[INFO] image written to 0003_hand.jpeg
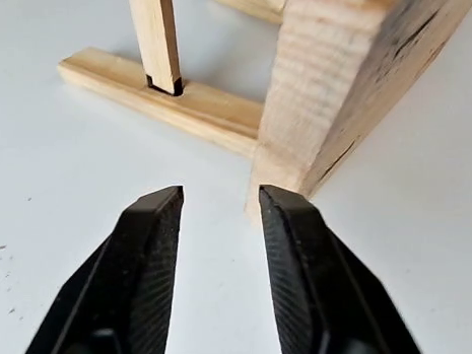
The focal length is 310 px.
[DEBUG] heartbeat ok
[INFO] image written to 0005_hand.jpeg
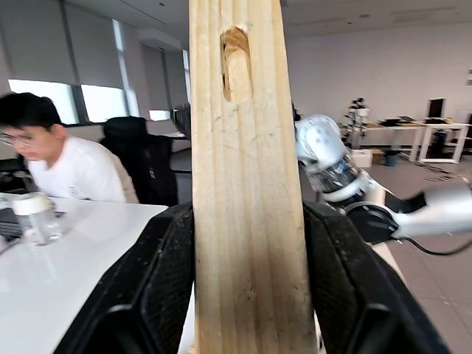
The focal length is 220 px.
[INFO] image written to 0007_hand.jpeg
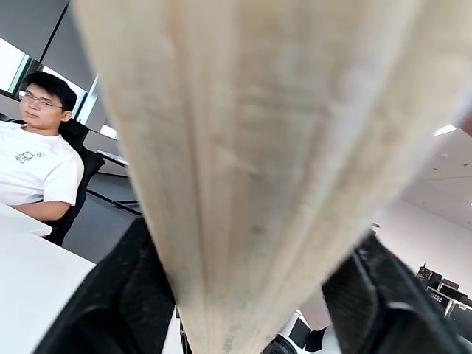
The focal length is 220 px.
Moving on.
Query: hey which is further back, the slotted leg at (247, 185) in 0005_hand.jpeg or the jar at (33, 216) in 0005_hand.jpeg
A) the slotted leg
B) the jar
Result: B)
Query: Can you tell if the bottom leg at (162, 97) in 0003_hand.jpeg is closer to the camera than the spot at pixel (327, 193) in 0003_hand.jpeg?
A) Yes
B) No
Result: B)
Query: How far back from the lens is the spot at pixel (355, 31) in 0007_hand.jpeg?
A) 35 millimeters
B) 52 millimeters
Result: A)
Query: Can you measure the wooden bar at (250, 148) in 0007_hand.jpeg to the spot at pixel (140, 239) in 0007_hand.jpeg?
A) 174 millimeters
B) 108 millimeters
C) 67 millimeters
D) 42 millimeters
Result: D)
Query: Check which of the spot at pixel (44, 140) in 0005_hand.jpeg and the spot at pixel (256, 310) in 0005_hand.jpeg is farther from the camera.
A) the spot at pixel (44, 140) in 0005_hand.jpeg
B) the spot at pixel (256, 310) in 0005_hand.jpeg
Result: A)
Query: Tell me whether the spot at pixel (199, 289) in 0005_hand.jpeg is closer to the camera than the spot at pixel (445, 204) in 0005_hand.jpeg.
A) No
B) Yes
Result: B)
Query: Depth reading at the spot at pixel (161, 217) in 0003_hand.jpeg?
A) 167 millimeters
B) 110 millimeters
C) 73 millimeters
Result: C)
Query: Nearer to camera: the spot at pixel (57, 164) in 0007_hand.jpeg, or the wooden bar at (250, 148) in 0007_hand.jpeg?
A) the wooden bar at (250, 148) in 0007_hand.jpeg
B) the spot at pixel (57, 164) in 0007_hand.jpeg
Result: A)
